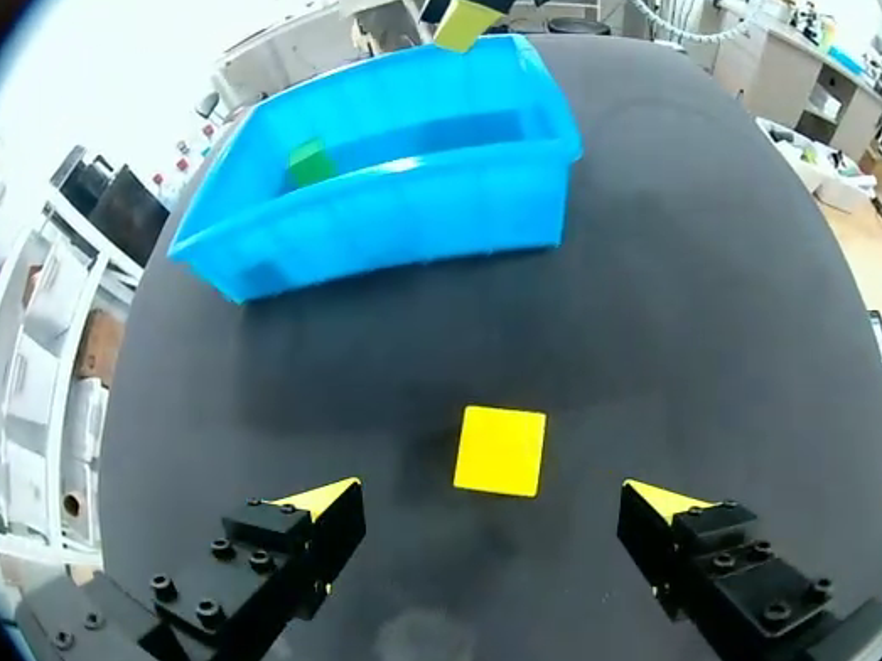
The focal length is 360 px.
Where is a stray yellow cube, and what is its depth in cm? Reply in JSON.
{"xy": [501, 440], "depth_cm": 12.4}
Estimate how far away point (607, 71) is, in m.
0.28
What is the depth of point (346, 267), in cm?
18.5
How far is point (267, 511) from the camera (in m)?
0.07
